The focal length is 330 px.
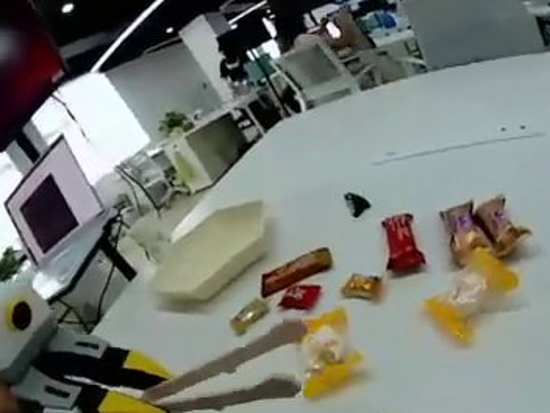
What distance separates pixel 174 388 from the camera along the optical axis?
0.19 meters

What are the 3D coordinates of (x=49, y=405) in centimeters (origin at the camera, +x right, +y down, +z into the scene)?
(-16.3, 13.5, 16.3)

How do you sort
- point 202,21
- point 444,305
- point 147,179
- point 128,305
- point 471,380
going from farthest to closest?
point 202,21 > point 147,179 > point 128,305 > point 444,305 > point 471,380

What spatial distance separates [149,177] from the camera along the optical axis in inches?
173.71

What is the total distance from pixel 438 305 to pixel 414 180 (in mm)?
231

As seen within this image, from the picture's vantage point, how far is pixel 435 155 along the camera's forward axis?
44.5 cm

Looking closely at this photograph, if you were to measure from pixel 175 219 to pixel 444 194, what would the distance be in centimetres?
359.3

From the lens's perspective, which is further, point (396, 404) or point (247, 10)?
point (247, 10)

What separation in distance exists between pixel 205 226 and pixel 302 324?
0.42 meters

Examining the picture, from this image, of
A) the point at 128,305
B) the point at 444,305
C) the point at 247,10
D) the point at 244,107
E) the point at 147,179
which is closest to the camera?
the point at 444,305

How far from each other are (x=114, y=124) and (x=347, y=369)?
5576 mm

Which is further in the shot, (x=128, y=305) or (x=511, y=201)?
(x=128, y=305)

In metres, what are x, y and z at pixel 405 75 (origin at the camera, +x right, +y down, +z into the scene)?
(1.052, -1.098, 2.399)

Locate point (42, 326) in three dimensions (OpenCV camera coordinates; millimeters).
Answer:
(-197, 93, 215)

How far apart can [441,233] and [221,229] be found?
14.58 inches

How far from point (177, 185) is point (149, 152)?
2.076ft

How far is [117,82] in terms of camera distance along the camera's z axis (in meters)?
5.02

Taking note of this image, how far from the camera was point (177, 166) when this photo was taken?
4.06m

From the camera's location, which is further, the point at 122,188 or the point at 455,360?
the point at 122,188

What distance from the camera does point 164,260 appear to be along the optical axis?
0.53m

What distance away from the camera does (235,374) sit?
27.3cm

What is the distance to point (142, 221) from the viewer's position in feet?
2.02

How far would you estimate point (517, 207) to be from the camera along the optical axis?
27.3cm
